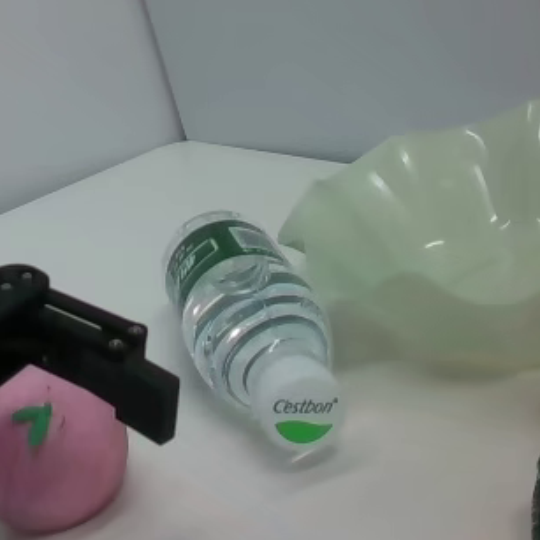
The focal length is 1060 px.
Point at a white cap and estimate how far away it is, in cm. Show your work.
Location: (294, 396)
Edge pixels: (285, 355), (307, 449)
Apparent span = √((307 - 285)² + (449 - 355)²) = 97 px
Real span ≈ 3.5 cm
Depth = focal length · real span / apparent span = 1060 · 3.5 / 97 = 38.2 cm
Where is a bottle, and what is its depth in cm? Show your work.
Location: (255, 326)
Edge pixels: (195, 364), (315, 304)
Apparent span = √((315 - 195)² + (364 - 304)²) = 134 px
Real span ≈ 5.7 cm
Depth = focal length · real span / apparent span = 1060 · 5.7 / 134 = 45.1 cm
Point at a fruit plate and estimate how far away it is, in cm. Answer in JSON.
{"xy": [479, 247], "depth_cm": 53.9}
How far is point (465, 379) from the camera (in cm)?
43.6
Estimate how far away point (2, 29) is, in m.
0.853
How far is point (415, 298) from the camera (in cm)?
40.8
